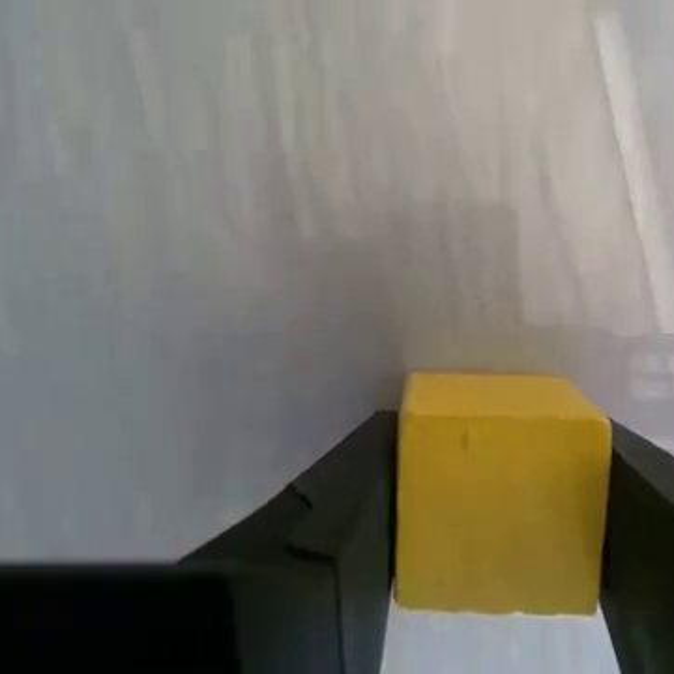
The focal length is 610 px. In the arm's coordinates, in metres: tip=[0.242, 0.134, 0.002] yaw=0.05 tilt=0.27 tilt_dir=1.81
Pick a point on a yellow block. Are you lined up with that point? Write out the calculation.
Yellow block: at (504, 437)
Spot straight below the gripper: (486, 439)
Error right in the picture ≈ 0.001 m
Error up in the picture ≈ 0.007 m
Picture right, in the arm's axes = (cos(yaw), sin(yaw)) = (cos(0.05), sin(0.05)) = (0.999, 0.050)
Picture up, in the arm's axes = (-sin(yaw), cos(yaw)) = (-0.050, 0.999)
Move = error right × picture right + error up × picture up = 0.001 × (0.999, 0.050) + 0.007 × (-0.050, 0.999) = (0.001, 0.007) m
New position = tip + move = (0.242, 0.134) + (0.001, 0.007) = (0.243, 0.141) m
Length of the move = √(0.001² + 0.007²) = 0.007 m
Lined up (within 0.02 m)? 0.007 < 0.02, so yes
